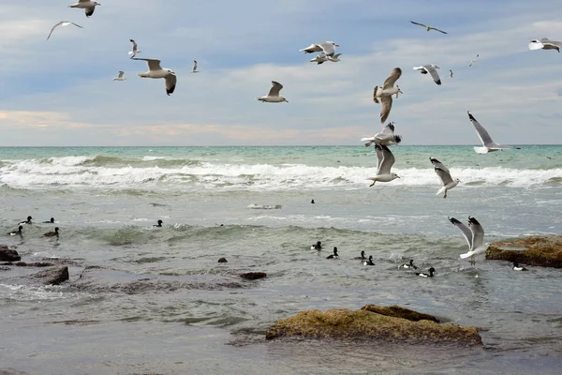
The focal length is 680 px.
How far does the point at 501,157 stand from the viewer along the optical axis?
54844 mm

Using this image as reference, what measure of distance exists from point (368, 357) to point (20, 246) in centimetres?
1260

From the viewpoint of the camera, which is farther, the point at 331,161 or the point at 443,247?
the point at 331,161

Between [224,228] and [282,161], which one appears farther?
[282,161]

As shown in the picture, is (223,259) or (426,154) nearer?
(223,259)

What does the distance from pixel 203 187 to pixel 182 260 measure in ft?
69.2

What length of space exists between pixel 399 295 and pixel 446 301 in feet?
2.63

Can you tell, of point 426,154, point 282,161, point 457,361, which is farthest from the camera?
point 426,154

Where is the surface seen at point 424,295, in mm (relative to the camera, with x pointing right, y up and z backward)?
(2386, -1795, -11227)

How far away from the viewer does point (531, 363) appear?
745 centimetres

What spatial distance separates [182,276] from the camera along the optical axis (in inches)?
504

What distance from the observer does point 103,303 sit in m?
10.2

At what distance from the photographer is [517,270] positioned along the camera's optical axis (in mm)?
12938

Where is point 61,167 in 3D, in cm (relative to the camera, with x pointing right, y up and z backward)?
(-1665, 153, -5128)

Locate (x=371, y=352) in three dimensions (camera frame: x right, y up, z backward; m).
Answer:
(1.01, -1.85, -7.56)

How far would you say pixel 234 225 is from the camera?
19828 mm

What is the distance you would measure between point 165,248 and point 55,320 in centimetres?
795

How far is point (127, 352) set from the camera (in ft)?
25.4

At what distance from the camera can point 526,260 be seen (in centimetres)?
1348

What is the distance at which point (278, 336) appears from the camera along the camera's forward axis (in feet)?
26.8

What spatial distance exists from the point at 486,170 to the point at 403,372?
1387 inches

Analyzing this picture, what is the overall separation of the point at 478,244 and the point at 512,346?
291 cm

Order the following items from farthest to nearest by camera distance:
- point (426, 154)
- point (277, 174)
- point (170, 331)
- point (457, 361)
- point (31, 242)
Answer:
point (426, 154) > point (277, 174) > point (31, 242) > point (170, 331) > point (457, 361)
